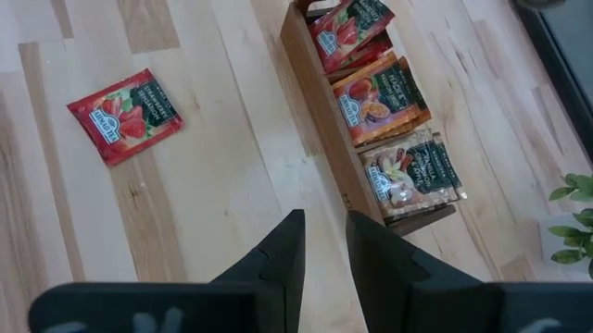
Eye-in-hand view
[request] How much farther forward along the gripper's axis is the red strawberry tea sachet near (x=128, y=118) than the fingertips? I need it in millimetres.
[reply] 170 millimetres
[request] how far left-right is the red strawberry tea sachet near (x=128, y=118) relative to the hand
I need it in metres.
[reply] left: 0.162 metres
